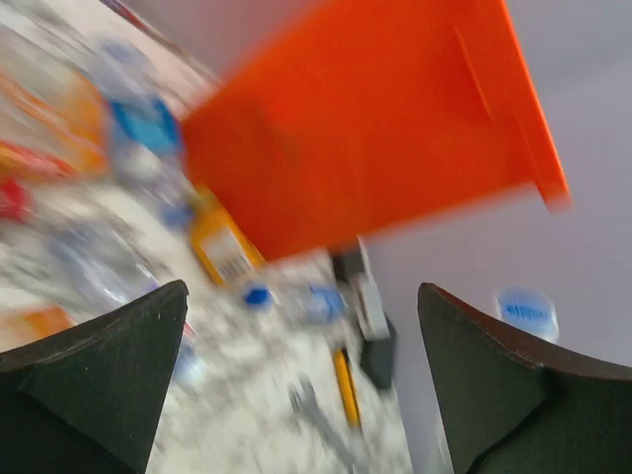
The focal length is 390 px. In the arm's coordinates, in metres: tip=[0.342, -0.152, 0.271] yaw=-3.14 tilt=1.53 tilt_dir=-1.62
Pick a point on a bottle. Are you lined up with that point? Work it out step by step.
Bottle: at (224, 252)
Going straight down, the gripper lands at: (0, 392)
Gap right in the image: about 0.136 m
Gap up in the image: about 0.180 m
Image right, in the arm's axes = (cos(yaw), sin(yaw)) = (cos(-3.14), sin(-3.14)) = (-1.000, -0.002)
Image up, in the arm's axes = (-sin(yaw), cos(yaw)) = (0.002, -1.000)
Move = gap right * image right + gap up * image up = 0.136 * (-1.000, -0.002) + 0.180 * (0.002, -1.000) = (-0.136, -0.180) m
Target = tip + move = (0.342, -0.152) + (-0.136, -0.180) = (0.206, -0.332) m
Length of the move = sqrt((-0.136)^2 + (-0.180)^2) = 0.226 m
Lined up (within 0.02 m)? 0.226 >= 0.02, so no
